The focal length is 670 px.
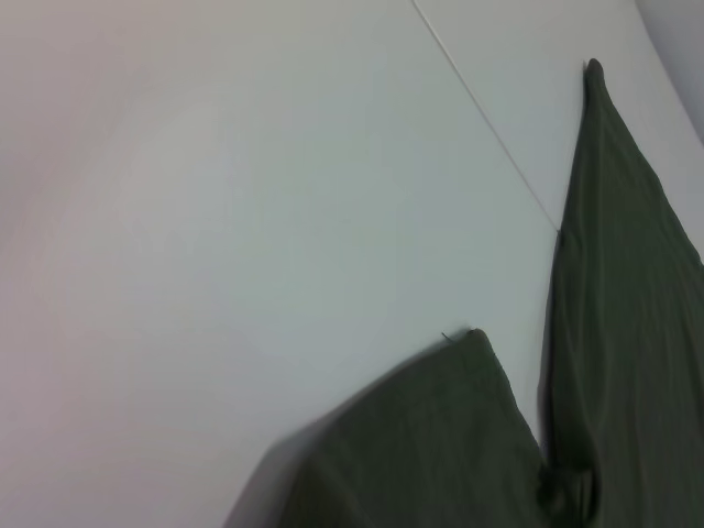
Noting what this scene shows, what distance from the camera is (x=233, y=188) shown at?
20.9 cm

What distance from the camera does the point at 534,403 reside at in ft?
1.04

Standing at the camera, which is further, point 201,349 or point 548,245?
point 548,245

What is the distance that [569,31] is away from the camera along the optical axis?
570mm

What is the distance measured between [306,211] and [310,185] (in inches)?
0.48

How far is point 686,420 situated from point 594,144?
0.680ft

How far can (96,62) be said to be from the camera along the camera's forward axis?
0.18m

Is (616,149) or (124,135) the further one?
(616,149)

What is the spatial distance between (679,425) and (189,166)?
404mm

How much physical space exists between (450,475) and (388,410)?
3.9cm

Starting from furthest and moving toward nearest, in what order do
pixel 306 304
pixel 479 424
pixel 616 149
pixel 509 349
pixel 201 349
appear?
pixel 616 149 > pixel 509 349 > pixel 479 424 > pixel 306 304 > pixel 201 349

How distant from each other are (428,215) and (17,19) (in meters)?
0.18

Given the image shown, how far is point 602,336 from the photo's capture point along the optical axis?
0.39 meters

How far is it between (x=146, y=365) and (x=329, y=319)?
0.07 m

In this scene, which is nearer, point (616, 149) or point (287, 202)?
point (287, 202)

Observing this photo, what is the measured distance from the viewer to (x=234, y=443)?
0.18m

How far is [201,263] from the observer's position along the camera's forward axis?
0.19 m

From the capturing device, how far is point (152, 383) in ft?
0.55

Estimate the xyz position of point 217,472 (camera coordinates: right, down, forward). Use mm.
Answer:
(-33, 52, 173)

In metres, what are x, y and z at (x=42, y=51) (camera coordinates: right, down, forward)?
(-0.077, -0.055, 0.172)

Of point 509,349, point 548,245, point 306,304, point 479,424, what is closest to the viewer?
point 306,304

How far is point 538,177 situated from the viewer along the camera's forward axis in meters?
0.41

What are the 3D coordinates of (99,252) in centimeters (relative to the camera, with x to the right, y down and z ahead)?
(-6.0, -0.4, 16.6)
